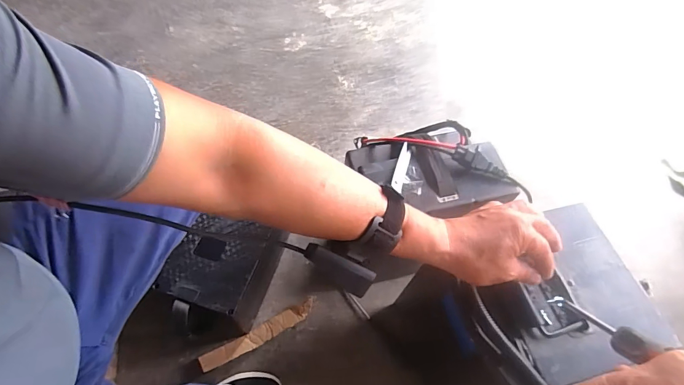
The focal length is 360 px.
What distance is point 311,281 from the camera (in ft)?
2.484

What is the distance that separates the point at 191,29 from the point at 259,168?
3.565 ft

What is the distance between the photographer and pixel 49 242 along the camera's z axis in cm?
43.6

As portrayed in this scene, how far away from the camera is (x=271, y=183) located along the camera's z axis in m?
0.290

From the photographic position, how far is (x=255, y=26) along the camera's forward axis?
1181 millimetres

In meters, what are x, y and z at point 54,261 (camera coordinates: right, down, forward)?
(-0.355, 0.085, 0.438)

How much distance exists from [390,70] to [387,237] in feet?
2.860

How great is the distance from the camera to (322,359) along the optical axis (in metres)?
0.682

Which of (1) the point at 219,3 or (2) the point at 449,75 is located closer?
(2) the point at 449,75

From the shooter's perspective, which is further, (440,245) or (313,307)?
(313,307)

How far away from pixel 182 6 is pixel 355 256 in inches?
48.58

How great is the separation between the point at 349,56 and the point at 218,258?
764mm

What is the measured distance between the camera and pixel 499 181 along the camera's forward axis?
0.555 m

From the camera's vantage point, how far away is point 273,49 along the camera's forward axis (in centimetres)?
113.1

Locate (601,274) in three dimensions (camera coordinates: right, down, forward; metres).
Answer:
(0.308, 0.098, 0.440)

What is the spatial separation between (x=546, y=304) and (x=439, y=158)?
0.785 ft

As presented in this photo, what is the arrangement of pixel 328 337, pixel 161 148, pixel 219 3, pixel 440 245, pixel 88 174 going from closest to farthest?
pixel 88 174, pixel 161 148, pixel 440 245, pixel 328 337, pixel 219 3

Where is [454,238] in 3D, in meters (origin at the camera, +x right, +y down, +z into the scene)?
(0.109, 0.045, 0.357)

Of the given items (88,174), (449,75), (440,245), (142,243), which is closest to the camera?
(88,174)

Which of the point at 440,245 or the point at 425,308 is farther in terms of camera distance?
the point at 425,308

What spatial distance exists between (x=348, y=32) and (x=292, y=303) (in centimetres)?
88.1

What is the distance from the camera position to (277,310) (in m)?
0.728

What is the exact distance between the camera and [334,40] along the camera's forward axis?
1.161 m
